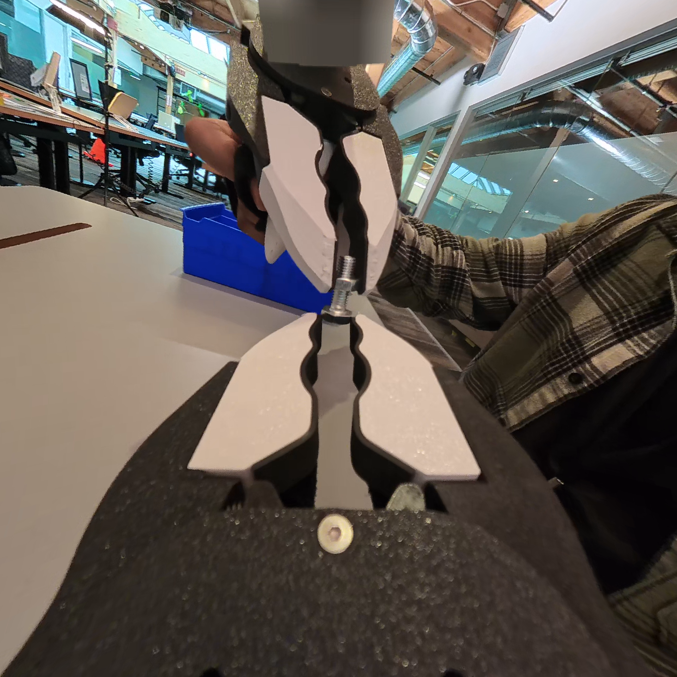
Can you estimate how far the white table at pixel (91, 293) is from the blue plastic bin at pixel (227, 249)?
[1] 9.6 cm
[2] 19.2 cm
[2] 19.2 cm

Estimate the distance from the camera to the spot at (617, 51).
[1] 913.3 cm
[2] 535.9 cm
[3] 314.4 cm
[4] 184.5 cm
[4] 184.5 cm

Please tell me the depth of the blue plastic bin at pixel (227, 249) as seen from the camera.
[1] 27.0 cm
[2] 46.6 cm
[2] 46.6 cm

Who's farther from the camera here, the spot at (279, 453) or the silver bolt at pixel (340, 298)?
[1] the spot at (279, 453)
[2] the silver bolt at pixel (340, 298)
[2] the silver bolt at pixel (340, 298)

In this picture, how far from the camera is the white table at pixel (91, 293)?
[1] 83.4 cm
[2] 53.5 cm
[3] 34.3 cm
[3] 34.3 cm

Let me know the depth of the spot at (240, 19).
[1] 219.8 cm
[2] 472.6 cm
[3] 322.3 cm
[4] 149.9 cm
[2] 472.6 cm

